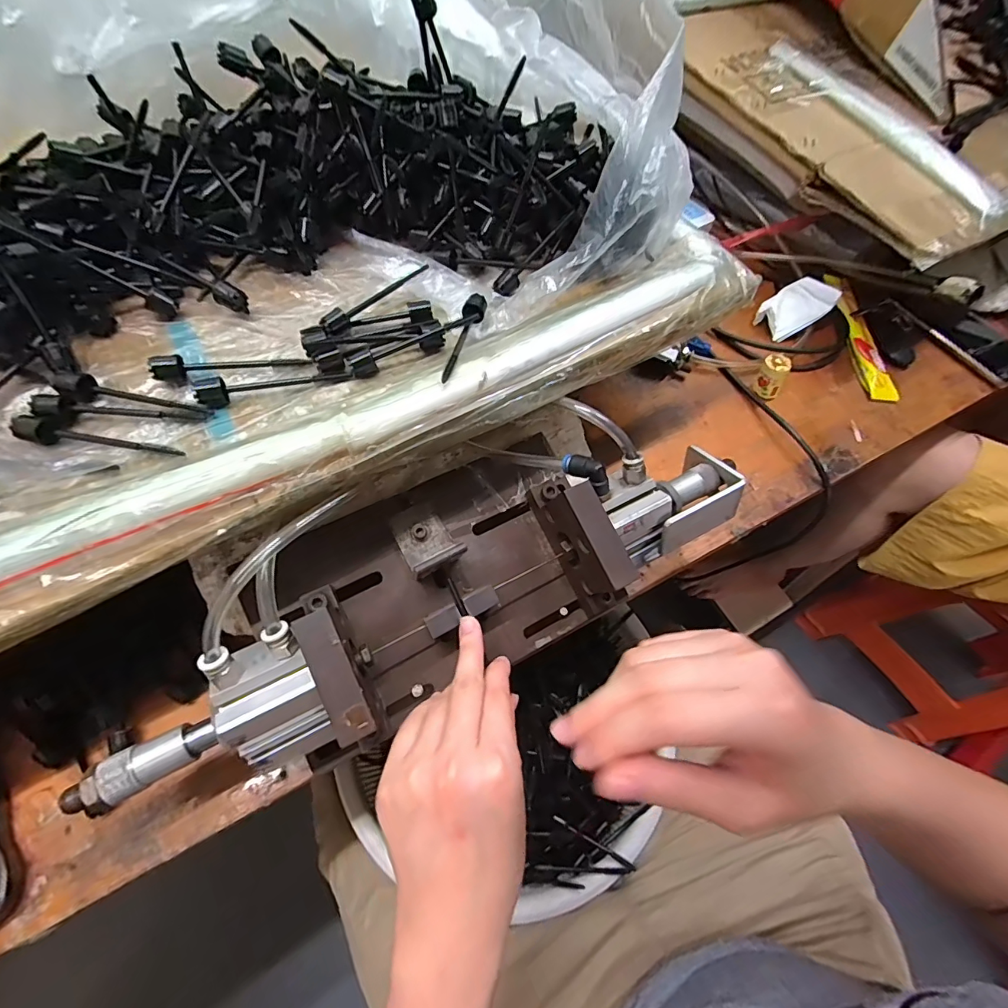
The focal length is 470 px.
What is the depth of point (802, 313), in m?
0.53
